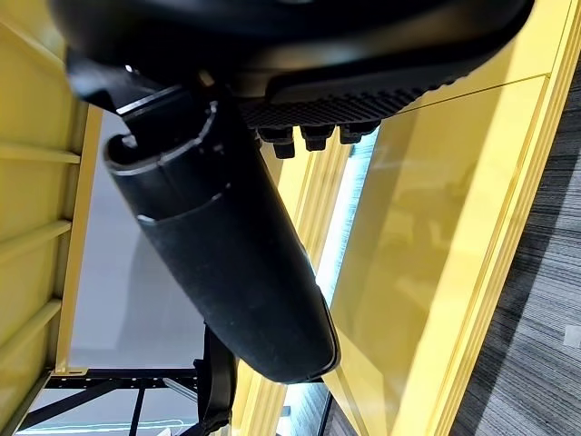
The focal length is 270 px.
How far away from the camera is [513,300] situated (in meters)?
0.597

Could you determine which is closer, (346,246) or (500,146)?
(500,146)

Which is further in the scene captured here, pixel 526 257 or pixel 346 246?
pixel 346 246

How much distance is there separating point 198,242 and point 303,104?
0.044 m

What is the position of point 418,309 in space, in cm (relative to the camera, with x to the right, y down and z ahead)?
(27.3, 17.7, 58.0)

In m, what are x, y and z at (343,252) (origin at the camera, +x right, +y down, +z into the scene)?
(0.180, 0.087, 0.907)

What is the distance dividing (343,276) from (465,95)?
1.853ft

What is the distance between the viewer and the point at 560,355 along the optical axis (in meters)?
0.500

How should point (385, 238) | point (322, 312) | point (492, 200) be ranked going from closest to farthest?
1. point (322, 312)
2. point (492, 200)
3. point (385, 238)

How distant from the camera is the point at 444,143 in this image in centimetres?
61.3

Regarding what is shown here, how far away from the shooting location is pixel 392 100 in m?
0.069

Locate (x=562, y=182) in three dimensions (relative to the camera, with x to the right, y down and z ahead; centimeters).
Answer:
(56.3, -8.9, 55.9)

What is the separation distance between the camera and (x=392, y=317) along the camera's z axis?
642mm

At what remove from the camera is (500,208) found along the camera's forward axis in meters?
0.466

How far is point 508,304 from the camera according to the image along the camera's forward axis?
1.974 feet

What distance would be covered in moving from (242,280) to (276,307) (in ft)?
0.084

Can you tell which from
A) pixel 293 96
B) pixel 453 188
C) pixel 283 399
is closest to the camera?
pixel 293 96

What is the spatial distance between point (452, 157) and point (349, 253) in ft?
1.319

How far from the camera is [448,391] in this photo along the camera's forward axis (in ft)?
1.555

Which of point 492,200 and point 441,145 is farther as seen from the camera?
point 441,145

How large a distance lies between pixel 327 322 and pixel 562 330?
0.646m

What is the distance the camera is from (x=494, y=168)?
1.620ft

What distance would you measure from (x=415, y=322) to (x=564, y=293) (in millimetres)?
277
